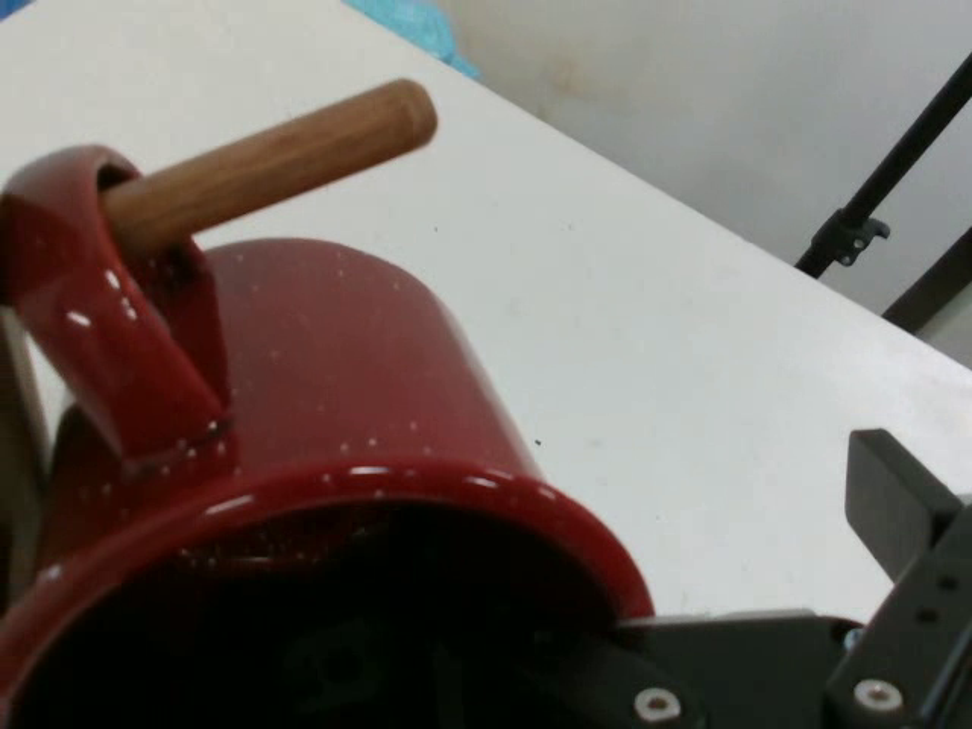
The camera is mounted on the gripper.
(1) Let me know the length of the wooden peg. Roughly is fine.
Solution: Approx. 45 millimeters.
(2) How far off is the wooden peg from whoever took this picture? Roughly is fine.
Solution: Approx. 121 millimeters.
